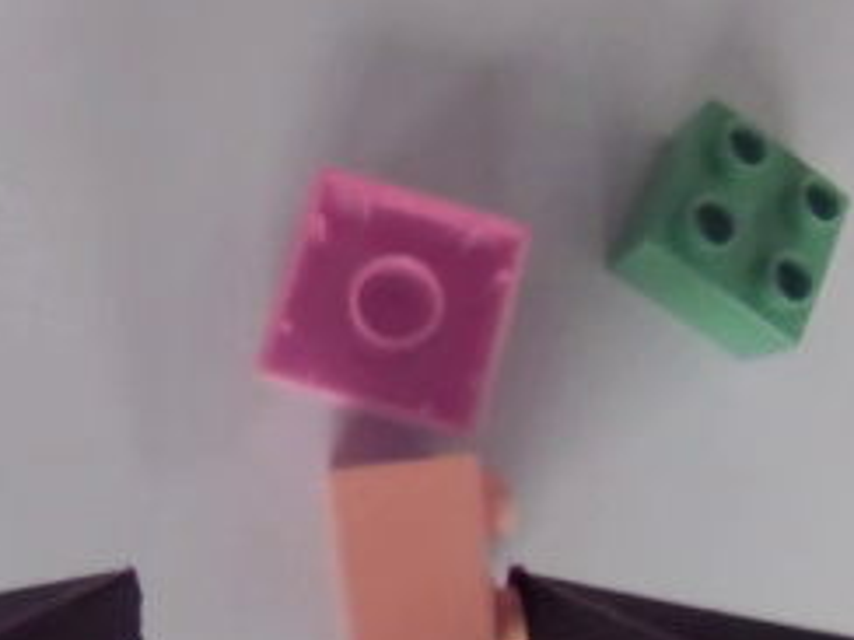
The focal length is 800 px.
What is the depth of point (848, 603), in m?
0.127
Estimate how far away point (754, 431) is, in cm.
13.0
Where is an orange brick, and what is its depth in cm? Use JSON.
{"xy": [421, 512], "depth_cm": 9.8}
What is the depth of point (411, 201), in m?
0.111
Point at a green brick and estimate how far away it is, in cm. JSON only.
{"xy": [726, 246], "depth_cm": 11.0}
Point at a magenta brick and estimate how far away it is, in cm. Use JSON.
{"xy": [390, 316], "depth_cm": 11.2}
